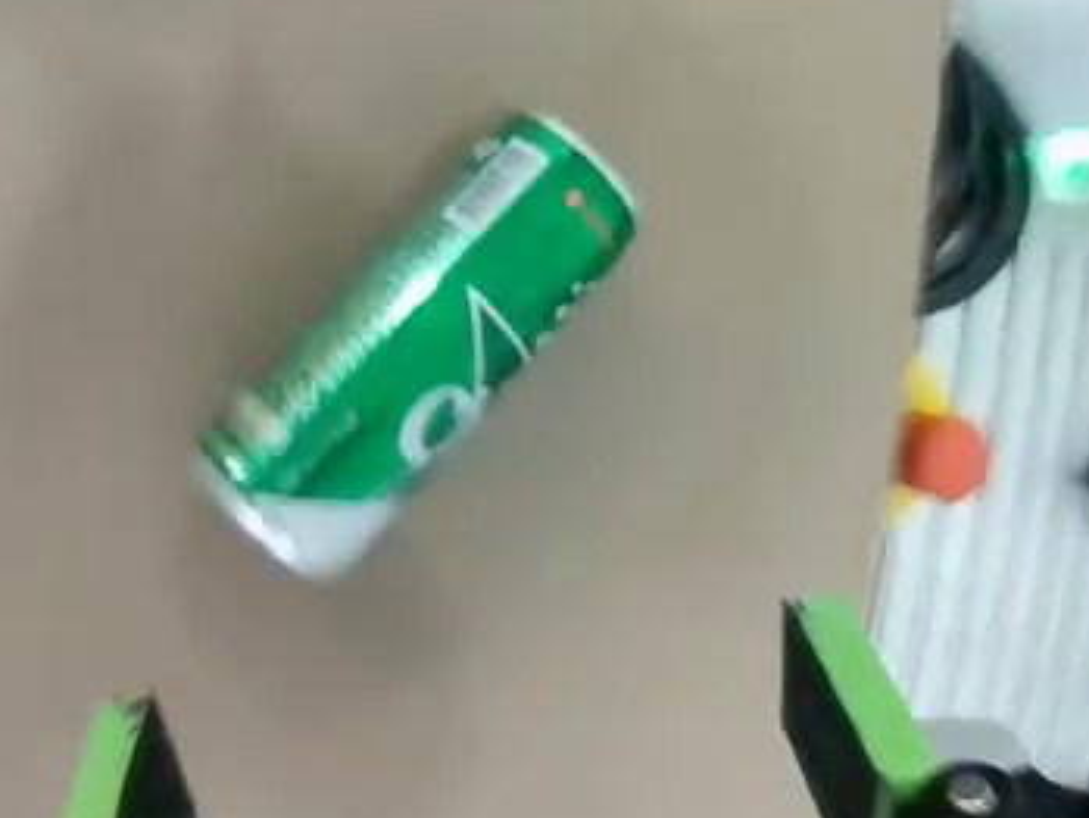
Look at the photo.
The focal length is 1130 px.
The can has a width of five centimetres.
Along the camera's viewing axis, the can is twenty-nine centimetres out.
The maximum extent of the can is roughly thirteen centimetres.
